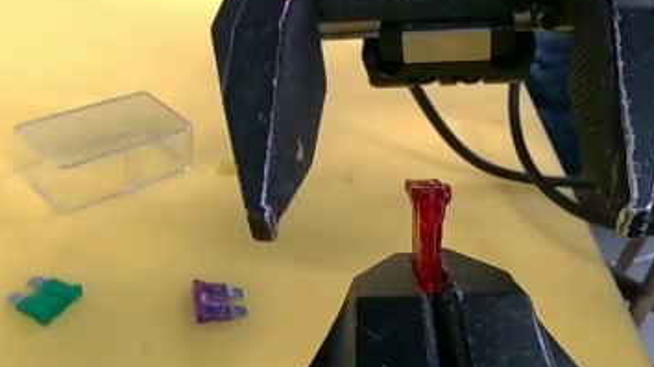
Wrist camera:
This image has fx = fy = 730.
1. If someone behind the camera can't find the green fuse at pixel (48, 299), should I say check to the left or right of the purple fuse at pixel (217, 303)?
Left
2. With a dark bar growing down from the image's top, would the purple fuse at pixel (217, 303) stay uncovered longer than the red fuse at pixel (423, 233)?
Yes
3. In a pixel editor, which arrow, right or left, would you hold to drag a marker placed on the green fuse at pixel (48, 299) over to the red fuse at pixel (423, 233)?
Right
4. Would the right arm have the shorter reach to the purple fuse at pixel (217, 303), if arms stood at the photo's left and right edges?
No
